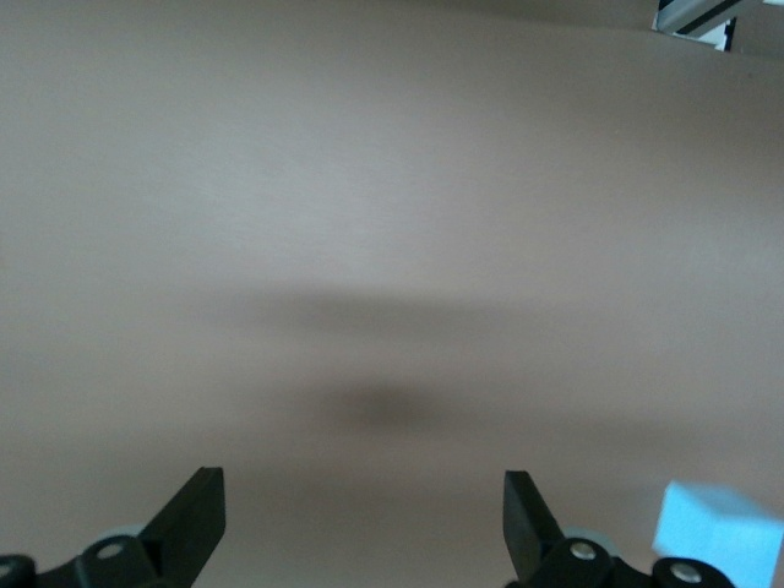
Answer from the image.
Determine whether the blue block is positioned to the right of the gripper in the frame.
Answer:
Yes
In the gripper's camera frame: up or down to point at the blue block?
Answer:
Down
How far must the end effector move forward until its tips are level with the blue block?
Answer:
7.8 inches
